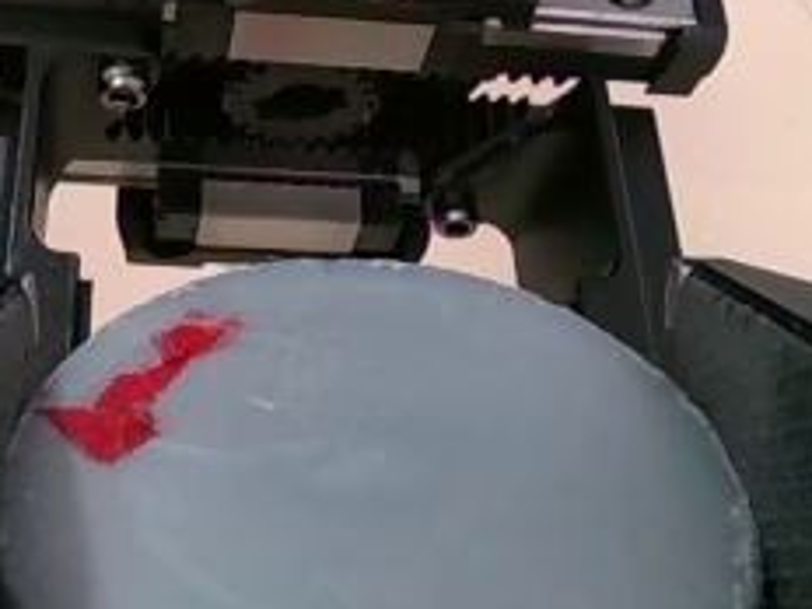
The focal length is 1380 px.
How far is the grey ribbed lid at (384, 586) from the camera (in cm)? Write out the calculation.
Physical size: about 4.3 cm
Edge pixels: (8, 586), (754, 586)
Size in the image = 754 - 8 = 746 px
Distance = focal length * physical size / size in the image = 1380 * 4.3 / 746 = 8.0 cm
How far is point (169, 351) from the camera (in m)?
0.096
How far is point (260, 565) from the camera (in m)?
0.082
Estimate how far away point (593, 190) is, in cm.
14.5
